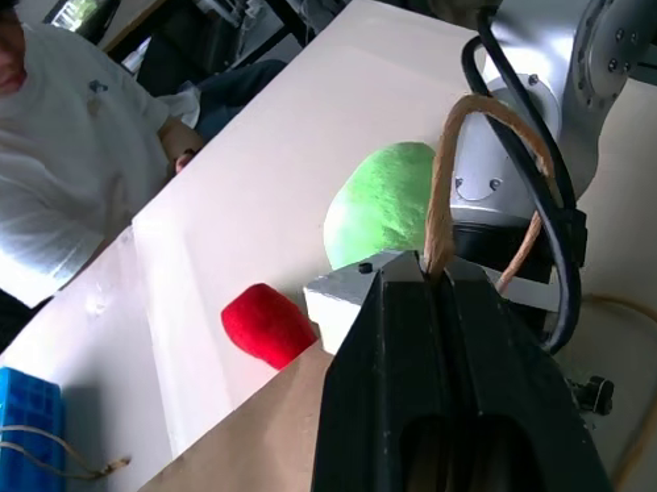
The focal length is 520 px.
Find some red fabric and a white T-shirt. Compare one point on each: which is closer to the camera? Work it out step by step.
Red fabric: pixel (266, 325), depth ≈ 29.1 cm
White T-shirt: pixel (63, 161), depth ≈ 81.7 cm
Depths: 29.1 < 81.7
Closer to the camera: red fabric
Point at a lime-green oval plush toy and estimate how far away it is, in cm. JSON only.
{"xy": [377, 213], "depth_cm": 26.5}
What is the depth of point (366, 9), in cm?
55.5
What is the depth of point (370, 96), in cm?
44.9
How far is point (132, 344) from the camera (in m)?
0.461
